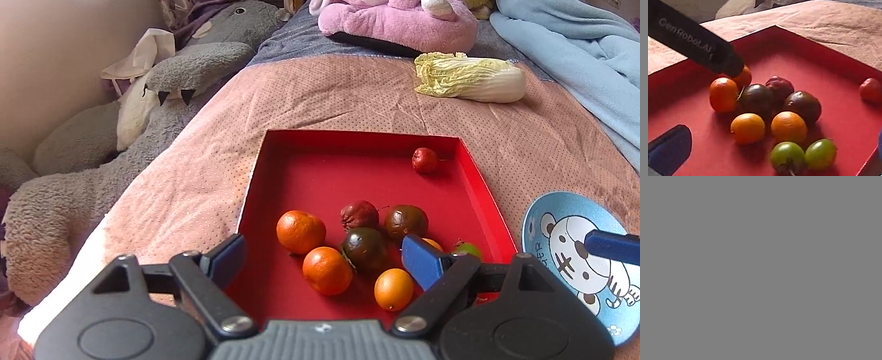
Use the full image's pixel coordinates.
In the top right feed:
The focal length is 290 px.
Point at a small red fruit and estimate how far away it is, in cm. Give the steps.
Position in the image: (872, 90)
Endpoints: (870, 78), (872, 102)
Apparent span = sqrt((872 - 870)**2 + (102 - 78)**2) = 24 px
Physical span ~ 3.1 cm
Distance = focal length * physical span / apparent span = 290 * 3.1 / 24 = 37.5 cm
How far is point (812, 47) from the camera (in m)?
0.434
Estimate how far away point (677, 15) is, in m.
0.151
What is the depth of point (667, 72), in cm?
32.4
